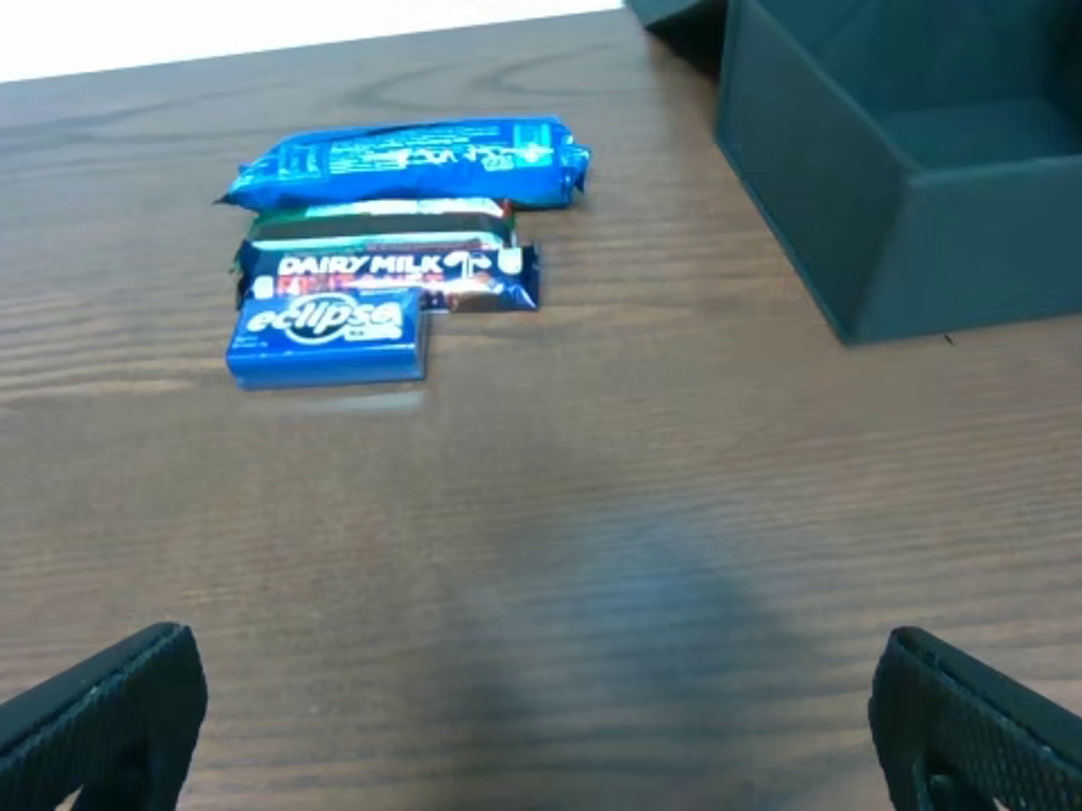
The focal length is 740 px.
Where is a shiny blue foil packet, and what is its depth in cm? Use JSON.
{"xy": [508, 158], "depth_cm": 35.2}
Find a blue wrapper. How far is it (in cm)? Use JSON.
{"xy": [323, 339], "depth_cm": 29.7}
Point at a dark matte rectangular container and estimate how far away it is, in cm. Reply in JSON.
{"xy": [983, 147], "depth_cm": 39.2}
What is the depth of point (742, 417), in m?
0.285
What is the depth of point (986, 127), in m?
0.405
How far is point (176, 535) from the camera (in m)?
0.263
